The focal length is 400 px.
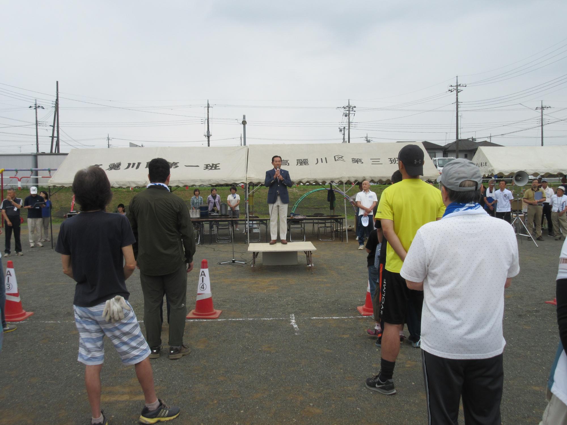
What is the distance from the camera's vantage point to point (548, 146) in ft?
55.5

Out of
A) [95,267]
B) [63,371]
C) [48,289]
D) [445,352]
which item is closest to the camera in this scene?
[445,352]

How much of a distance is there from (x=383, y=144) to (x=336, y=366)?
11.7m

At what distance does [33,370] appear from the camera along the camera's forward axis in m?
3.84

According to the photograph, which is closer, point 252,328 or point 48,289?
point 252,328

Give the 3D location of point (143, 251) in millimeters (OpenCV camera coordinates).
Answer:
(-1374, 384, 3934)

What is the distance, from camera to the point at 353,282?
7.48m

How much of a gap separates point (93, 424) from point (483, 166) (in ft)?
54.3

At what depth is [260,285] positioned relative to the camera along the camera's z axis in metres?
7.40

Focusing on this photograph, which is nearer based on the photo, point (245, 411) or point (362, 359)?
point (245, 411)

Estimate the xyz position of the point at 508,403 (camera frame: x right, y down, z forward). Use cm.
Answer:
(177, 150, 314)

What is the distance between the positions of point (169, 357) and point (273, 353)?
1.06 m

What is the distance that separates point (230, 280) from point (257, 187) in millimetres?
5746

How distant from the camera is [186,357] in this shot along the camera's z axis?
4102mm

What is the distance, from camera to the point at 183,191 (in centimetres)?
2816

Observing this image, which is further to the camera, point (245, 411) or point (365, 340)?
point (365, 340)

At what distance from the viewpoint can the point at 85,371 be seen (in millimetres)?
2816

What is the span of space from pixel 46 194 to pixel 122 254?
12.5 metres

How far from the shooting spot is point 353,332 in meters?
4.77

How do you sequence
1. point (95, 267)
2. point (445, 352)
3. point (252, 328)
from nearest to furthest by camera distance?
1. point (445, 352)
2. point (95, 267)
3. point (252, 328)

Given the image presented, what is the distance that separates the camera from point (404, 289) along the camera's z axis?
10.4ft

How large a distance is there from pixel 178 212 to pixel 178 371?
1525 mm

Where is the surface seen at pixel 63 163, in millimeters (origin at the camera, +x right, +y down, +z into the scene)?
(-7786, -1740, 14133)
